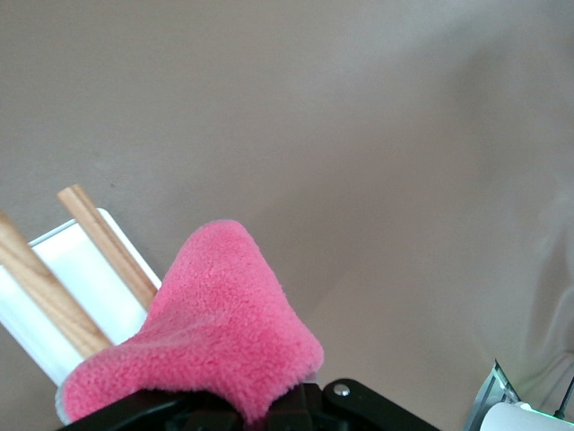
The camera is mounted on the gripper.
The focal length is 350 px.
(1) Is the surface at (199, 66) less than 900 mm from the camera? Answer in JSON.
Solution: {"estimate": true}
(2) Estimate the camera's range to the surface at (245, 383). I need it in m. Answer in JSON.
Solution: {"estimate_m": 0.105}
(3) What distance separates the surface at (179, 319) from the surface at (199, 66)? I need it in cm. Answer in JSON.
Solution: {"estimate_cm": 34.2}
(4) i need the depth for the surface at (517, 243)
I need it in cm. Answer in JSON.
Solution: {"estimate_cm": 68.3}
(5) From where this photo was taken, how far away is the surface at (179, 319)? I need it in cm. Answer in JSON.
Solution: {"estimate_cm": 13.5}
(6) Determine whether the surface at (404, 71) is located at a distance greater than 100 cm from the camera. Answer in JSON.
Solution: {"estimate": false}
